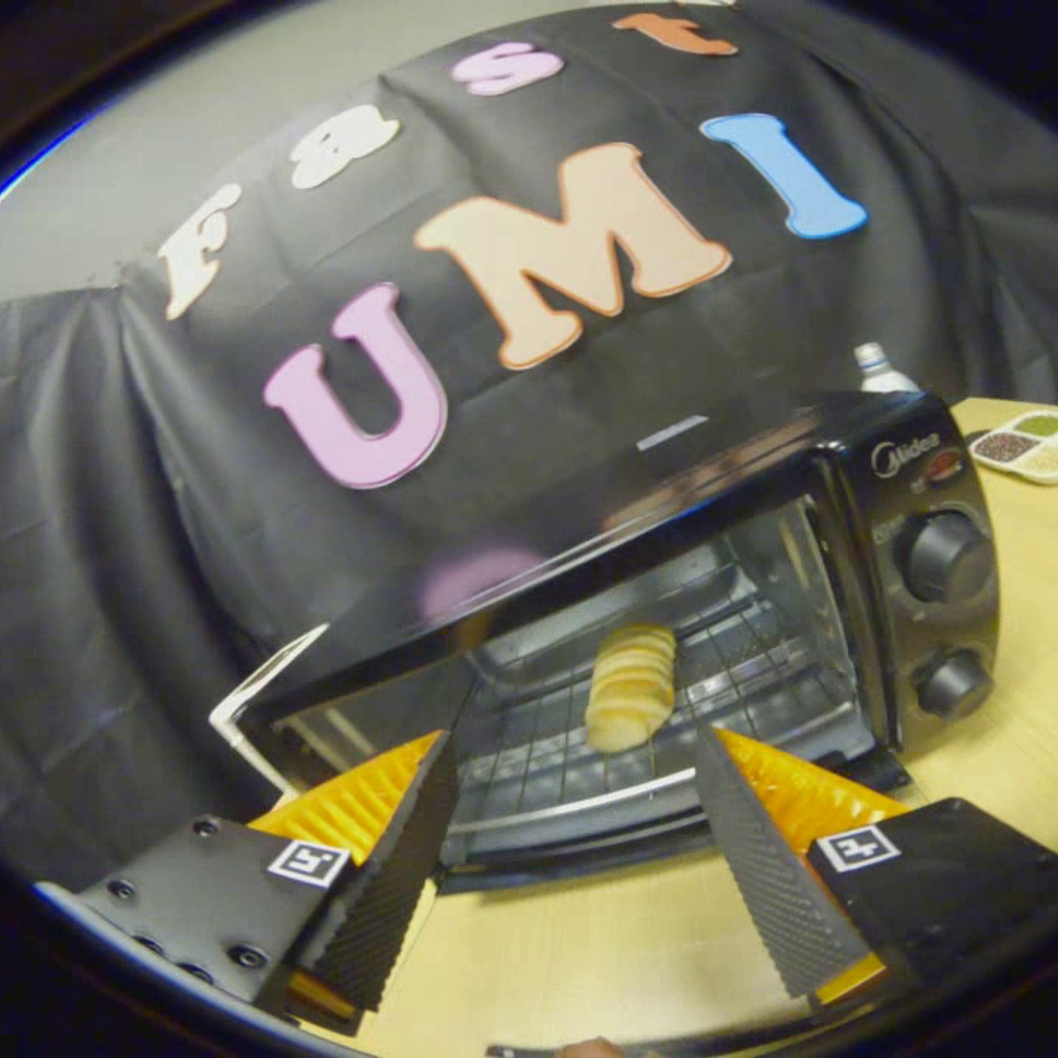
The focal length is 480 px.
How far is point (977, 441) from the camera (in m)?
0.43
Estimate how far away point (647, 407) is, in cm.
60.0
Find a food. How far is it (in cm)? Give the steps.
Position in the image: (634, 688)
Edge pixels: (592, 687), (674, 690)
Size in the image = sqrt((674 - 592)^2 + (690 - 687)^2) = 82 px
Real size: about 4.2 cm
Distance = focal length * real size / size in the image = 480 * 4.2 / 82 = 24.6 cm
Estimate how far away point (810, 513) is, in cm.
14.5
